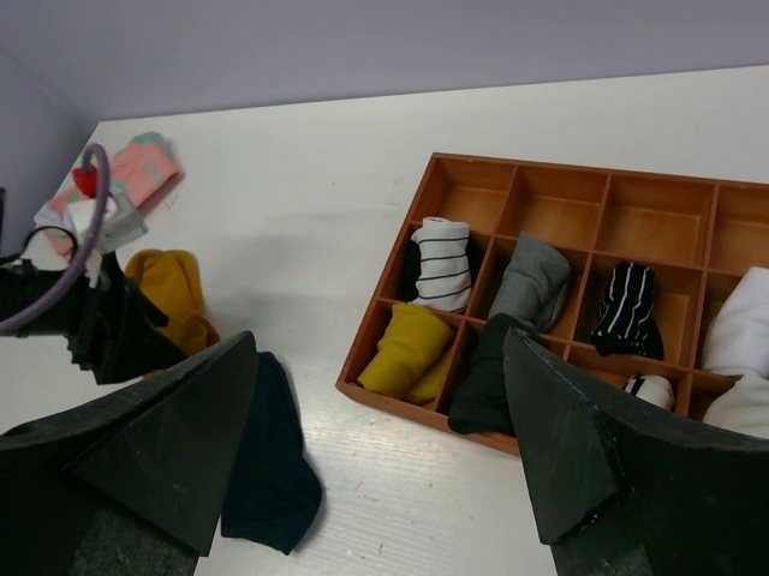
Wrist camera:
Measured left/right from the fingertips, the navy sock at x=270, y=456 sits 0.107 meters left.
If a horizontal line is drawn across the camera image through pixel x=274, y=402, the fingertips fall above it.
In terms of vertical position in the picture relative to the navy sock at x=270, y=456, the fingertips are further up.
